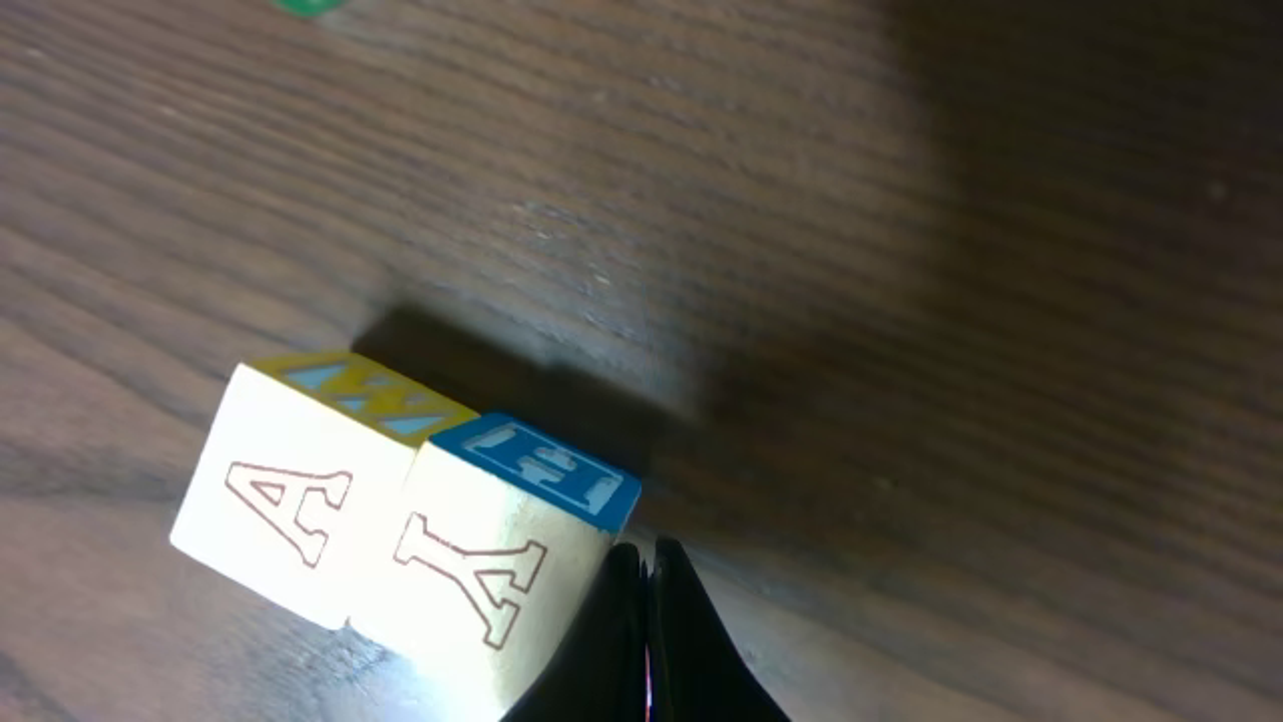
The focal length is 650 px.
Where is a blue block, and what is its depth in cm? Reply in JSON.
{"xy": [582, 484], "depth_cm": 10.1}
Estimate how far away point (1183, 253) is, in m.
0.103
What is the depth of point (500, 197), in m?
0.117
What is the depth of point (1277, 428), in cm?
10.3
